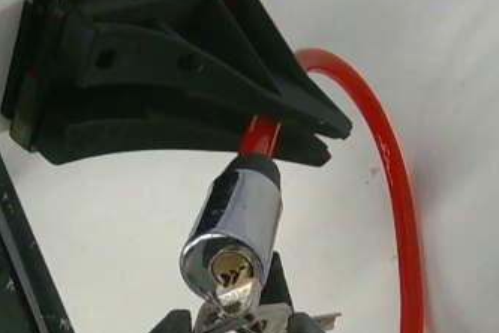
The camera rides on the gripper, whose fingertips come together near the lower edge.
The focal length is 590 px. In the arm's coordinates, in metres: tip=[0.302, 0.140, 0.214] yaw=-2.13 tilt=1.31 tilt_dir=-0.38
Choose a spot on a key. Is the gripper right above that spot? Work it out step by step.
Key: pixel (246, 318)
Where the gripper would land: (242, 327)
Gap right in the picture ≈ -0.001 m
Gap up in the picture ≈ 0.003 m
Picture right, in the arm's axes = (cos(yaw), sin(yaw)) = (cos(-2.13), sin(-2.13)) = (-0.531, -0.848)
Picture up, in the arm's axes = (-sin(yaw), cos(yaw)) = (0.848, -0.531)
Move = gap right × picture right + gap up × picture up = -0.001 × (-0.531, -0.848) + 0.003 × (0.848, -0.531) = (0.003, -0.001) m
Goal = tip + move = (0.302, 0.140) + (0.003, -0.001) = (0.305, 0.139) m
Distance to move = √(0.003² + (-0.001)²) = 0.003 m
Lined up (within 0.02 m)? 0.003 < 0.02, so yes
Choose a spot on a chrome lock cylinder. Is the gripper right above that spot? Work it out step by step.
Chrome lock cylinder: pixel (234, 224)
Where the gripper would land: (242, 327)
Gap right in the picture ≈ -0.002 m
Gap up in the picture ≈ 0.029 m
Picture right, in the arm's axes = (cos(yaw), sin(yaw)) = (cos(-2.13), sin(-2.13)) = (-0.531, -0.848)
Picture up, in the arm's axes = (-sin(yaw), cos(yaw)) = (0.848, -0.531)
Move = gap right × picture right + gap up × picture up = -0.002 × (-0.531, -0.848) + 0.029 × (0.848, -0.531) = (0.026, -0.014) m
Goal = tip + move = (0.302, 0.140) + (0.026, -0.014) = (0.328, 0.126) m
Distance to move = √(0.026² + (-0.014)²) = 0.030 m
Lined up (within 0.02 m)? 0.030 ≥ 0.02, so no
